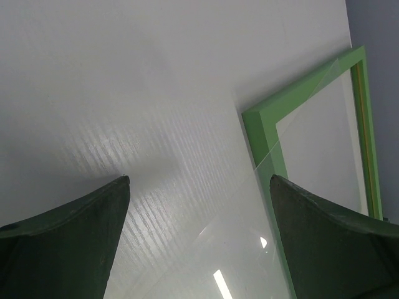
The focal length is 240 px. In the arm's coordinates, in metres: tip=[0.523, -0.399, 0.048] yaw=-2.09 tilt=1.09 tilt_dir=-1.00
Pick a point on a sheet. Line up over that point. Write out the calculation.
Sheet: pixel (249, 250)
Where the gripper would land: (178, 178)
Error right in the image ≈ 0.082 m
Error up in the image ≈ -0.071 m
Image right, in the arm's axes = (cos(yaw), sin(yaw)) = (cos(-2.09), sin(-2.09)) = (-0.496, -0.868)
Image up, in the arm's axes = (-sin(yaw), cos(yaw)) = (0.868, -0.496)
Move = error right × image right + error up × image up = 0.082 × (-0.496, -0.868) + (-0.071) × (0.868, -0.496) = (-0.102, -0.036) m
Target = tip + move = (0.523, -0.399) + (-0.102, -0.036) = (0.421, -0.435) m
Length of the move = √((-0.102)² + (-0.036)²) = 0.108 m
Already lined up (within 0.02 m)? 0.108 ≥ 0.02, so no
